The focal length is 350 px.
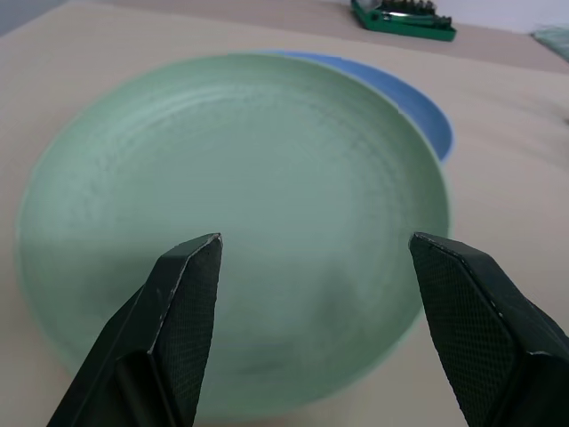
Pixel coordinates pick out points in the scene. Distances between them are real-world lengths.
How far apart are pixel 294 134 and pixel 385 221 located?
76mm

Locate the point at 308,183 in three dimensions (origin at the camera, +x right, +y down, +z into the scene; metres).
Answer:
(0.012, -0.017, 0.185)

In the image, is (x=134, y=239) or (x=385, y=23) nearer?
(x=134, y=239)

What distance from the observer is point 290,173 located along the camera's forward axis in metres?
0.190

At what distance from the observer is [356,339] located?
0.123m

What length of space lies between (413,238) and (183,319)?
6.7cm

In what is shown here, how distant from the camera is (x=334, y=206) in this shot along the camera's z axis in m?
0.174

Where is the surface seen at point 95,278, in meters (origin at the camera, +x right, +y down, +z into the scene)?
(-0.080, 0.027, 0.147)

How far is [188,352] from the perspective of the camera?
72 millimetres

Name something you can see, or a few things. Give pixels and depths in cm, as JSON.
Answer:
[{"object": "green plate", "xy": [231, 178], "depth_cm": 18.9}]

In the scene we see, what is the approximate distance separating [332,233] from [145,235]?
0.294 ft

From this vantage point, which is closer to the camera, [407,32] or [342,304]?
[342,304]

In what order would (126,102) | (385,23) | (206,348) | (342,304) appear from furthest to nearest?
(385,23) > (126,102) > (342,304) > (206,348)

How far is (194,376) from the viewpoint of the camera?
75mm

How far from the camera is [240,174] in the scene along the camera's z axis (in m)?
0.190

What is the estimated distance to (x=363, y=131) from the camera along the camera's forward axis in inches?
7.54

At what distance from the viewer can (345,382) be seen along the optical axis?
0.108 metres

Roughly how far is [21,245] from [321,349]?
0.125 meters
